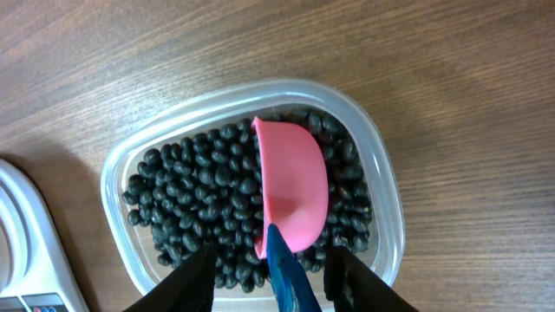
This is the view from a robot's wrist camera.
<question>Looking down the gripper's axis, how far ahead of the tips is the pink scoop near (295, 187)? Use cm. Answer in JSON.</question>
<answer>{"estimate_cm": 4.1}</answer>
